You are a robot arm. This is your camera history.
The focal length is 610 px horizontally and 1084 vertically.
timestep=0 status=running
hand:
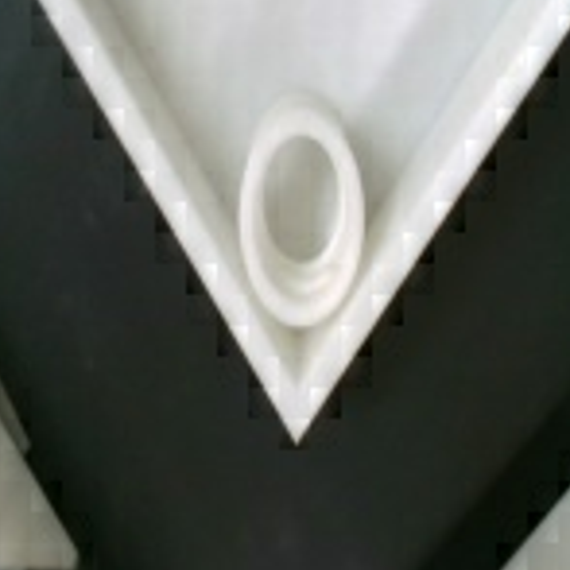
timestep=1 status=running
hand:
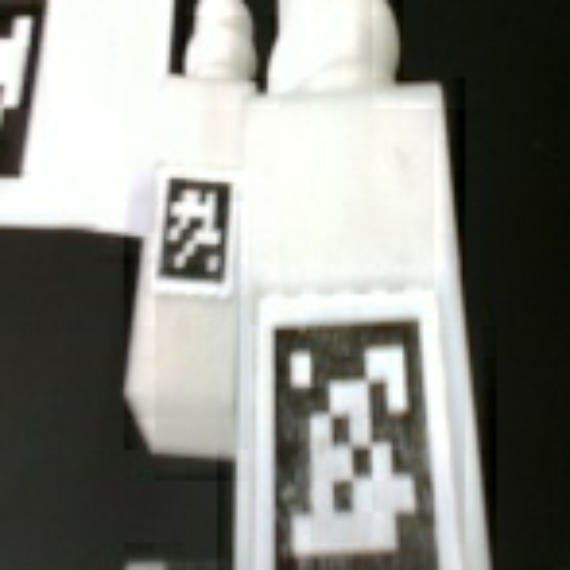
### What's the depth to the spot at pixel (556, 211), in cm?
21.3 centimeters.

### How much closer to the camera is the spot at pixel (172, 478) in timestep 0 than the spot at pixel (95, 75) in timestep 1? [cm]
7.1 centimeters.

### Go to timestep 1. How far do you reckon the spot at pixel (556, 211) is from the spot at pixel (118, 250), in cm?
15.4 centimeters.

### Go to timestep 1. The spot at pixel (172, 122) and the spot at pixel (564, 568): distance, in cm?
14.2 centimeters.

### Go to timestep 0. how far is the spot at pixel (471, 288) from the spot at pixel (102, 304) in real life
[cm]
9.2 centimeters.

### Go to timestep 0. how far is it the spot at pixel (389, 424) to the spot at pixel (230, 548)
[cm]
4.7 centimeters.

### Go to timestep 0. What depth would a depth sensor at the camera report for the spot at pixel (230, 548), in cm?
16.7 centimeters.

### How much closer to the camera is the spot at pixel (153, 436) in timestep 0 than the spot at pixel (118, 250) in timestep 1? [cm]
5.4 centimeters.

